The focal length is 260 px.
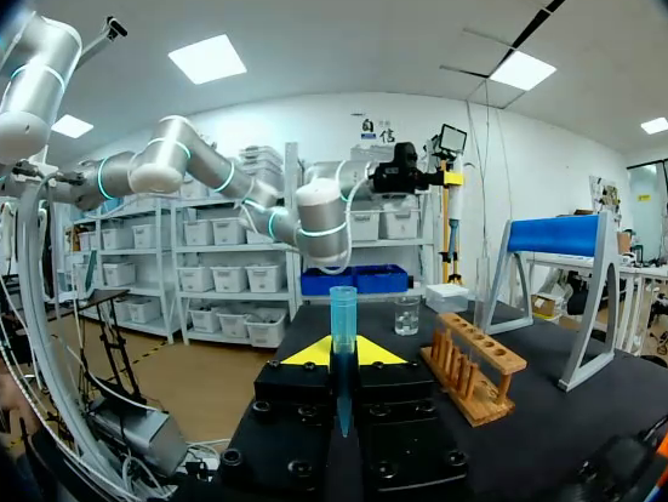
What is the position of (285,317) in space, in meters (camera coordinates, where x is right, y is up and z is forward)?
(-0.424, -0.574, 2.151)

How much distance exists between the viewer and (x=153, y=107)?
2174mm

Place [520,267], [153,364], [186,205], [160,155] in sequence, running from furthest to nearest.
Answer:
[186,205], [153,364], [520,267], [160,155]

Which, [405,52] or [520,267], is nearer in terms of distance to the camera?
[520,267]

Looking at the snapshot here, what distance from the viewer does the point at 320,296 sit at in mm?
2024

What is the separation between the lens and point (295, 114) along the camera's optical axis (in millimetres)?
2520

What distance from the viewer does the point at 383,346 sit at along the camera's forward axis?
1.760 feet

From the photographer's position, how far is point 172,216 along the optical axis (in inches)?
81.22

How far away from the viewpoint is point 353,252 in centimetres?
255.9

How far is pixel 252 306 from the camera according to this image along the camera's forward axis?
2.370 metres

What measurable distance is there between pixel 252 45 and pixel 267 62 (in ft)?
0.973

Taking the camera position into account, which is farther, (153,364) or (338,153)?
(338,153)

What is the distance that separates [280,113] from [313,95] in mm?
425

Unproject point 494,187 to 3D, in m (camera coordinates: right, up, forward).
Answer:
(1.866, 0.742, 2.506)

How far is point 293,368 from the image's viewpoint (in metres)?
0.091

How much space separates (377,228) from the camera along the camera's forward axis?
195.1 cm

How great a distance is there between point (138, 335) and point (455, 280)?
340.8 centimetres

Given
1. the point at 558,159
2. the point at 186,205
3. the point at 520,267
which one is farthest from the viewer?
the point at 558,159

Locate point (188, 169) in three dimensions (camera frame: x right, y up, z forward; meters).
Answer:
(-0.388, 0.214, 0.575)

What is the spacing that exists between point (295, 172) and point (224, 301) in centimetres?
145.6

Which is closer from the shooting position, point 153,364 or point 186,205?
point 153,364

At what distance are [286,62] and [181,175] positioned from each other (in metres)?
2.111

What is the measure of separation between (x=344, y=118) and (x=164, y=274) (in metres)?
2.712
